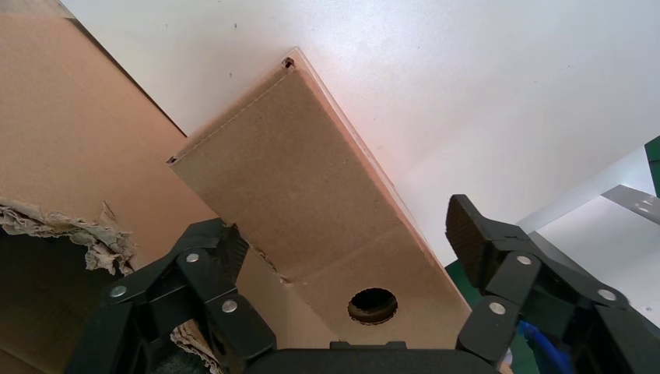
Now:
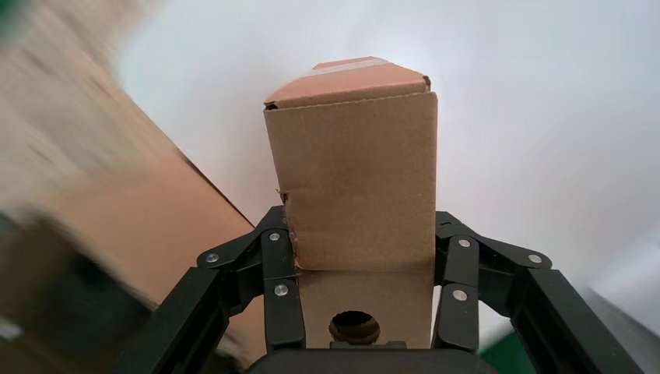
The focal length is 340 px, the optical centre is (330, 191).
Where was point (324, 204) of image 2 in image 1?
moved
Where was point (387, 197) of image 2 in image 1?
moved
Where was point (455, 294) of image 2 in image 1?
on the gripper
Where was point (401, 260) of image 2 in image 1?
moved
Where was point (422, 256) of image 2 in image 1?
moved
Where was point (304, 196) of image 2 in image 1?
moved
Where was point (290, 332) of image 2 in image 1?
on the gripper
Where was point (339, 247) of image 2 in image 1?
moved
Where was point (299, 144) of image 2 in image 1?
moved
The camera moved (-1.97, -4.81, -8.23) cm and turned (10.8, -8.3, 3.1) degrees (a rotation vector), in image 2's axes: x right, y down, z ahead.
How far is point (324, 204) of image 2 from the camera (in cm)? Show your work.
Same point in image 1: it moved, so can't triangulate
Estimated depth ~ 11.4 cm
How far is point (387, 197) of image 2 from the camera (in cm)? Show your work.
Same point in image 1: it moved, so can't triangulate
Estimated depth ~ 11.1 cm
